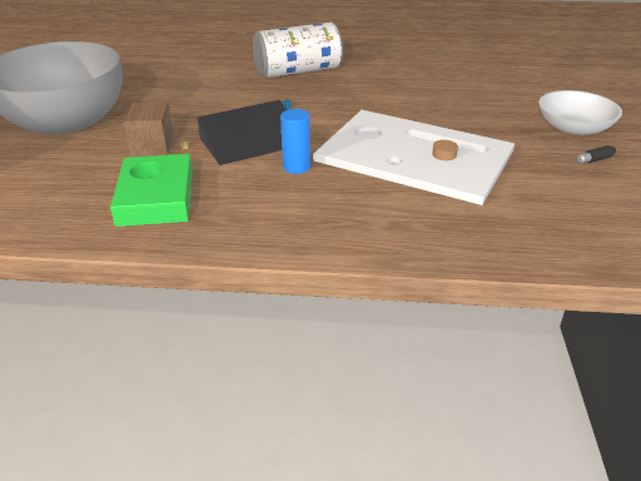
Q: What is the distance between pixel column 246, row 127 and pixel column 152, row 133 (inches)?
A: 4
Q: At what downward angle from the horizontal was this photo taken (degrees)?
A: 37
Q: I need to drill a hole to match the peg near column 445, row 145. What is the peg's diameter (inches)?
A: 1
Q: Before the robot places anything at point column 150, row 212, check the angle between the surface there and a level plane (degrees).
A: 90
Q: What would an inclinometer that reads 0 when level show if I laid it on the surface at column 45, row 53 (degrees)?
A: 86
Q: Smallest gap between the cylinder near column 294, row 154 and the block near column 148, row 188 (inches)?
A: 4
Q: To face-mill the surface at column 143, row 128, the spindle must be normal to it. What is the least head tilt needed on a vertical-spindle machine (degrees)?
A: 90
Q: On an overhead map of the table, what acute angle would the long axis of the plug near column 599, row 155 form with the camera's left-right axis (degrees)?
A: 24
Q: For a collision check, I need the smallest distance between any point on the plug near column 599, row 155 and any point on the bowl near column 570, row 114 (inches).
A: 1
